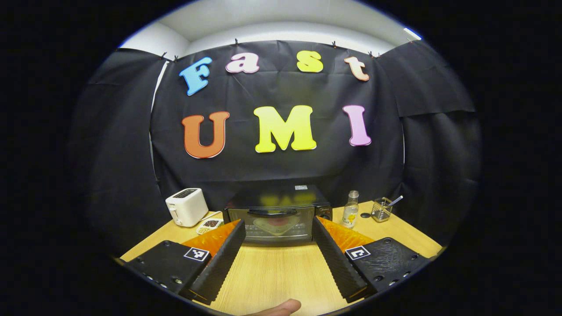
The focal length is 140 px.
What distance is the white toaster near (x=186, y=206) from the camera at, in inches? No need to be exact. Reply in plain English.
From the viewpoint of this photo, the white toaster near (x=186, y=206) is 19 inches away.
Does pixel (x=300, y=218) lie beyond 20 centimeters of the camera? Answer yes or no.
yes
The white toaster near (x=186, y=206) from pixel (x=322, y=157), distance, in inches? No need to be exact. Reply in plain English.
The distance from the white toaster near (x=186, y=206) to pixel (x=322, y=157) is 29 inches.
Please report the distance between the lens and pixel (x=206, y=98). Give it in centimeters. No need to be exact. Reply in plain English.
Seen from the camera, pixel (x=206, y=98) lies at a depth of 71 centimeters.
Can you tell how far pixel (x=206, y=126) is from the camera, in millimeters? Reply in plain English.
From the lens, pixel (x=206, y=126) is about 733 millimeters away.
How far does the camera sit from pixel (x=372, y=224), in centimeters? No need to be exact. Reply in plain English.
The camera sees pixel (x=372, y=224) at a depth of 45 centimeters.
